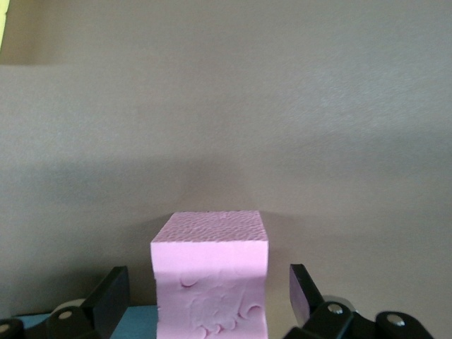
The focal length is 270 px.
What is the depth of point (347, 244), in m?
0.195
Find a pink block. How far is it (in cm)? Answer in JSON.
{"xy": [209, 256], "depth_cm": 13.3}
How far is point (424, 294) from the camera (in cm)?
19.8
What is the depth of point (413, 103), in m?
0.185
